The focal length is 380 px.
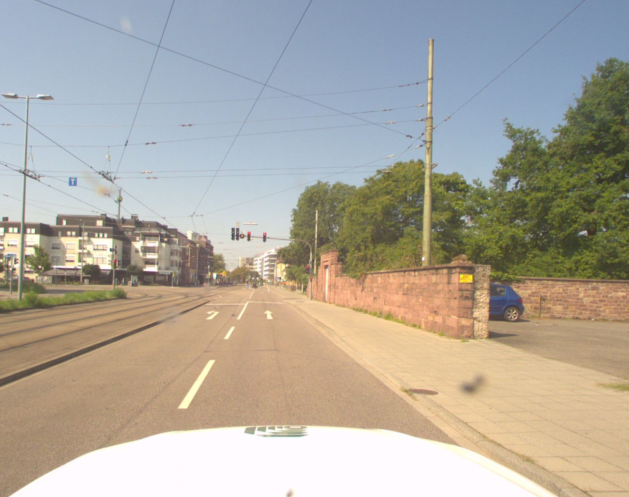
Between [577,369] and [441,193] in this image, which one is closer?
[577,369]

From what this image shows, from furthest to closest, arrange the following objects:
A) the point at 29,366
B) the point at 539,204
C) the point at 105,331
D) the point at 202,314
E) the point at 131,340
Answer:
the point at 539,204 > the point at 202,314 > the point at 105,331 > the point at 131,340 > the point at 29,366

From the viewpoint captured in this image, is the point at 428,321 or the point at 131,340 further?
the point at 428,321

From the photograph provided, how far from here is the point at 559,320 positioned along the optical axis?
18131 millimetres

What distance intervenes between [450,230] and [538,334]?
76.2ft

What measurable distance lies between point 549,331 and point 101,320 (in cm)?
1565

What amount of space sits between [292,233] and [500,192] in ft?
75.8

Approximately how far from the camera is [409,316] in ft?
43.3

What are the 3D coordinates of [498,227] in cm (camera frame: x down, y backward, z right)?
(-141, -3126, 1375)

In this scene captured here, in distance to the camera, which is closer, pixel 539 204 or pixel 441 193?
pixel 539 204

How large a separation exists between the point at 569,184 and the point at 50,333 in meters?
29.6

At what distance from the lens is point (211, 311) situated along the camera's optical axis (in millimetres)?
19531

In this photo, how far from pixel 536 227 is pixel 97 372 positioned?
1194 inches

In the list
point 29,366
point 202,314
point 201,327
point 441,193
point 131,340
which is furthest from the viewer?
point 441,193

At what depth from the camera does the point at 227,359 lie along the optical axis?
294 inches

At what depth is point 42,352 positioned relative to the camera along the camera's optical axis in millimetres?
7264

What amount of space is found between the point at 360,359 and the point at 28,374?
598 cm

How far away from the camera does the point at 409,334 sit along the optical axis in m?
11.0

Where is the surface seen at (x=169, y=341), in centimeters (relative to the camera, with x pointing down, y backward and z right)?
(245, -962, -387)

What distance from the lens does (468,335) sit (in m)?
10.2

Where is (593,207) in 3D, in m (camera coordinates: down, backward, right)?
(-2.46, -27.21, 17.66)

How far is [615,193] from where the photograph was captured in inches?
1009

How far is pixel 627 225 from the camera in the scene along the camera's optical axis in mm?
27443
